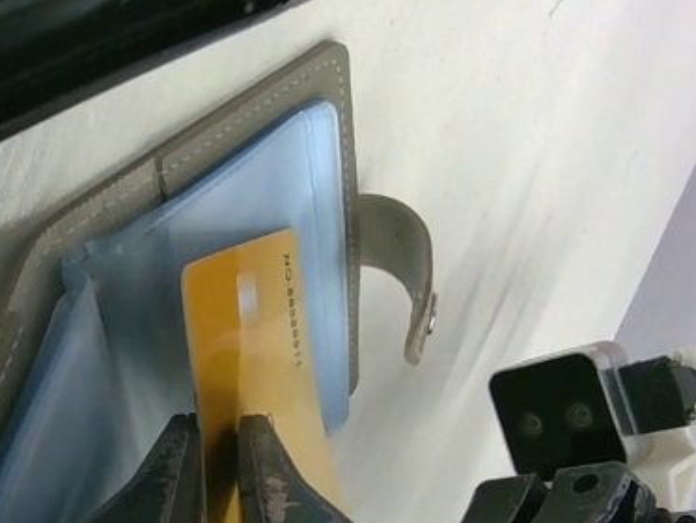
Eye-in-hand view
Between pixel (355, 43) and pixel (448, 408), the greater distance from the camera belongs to pixel (448, 408).
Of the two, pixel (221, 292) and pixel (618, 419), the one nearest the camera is pixel (221, 292).
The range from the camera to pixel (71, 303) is 5.0 inches.
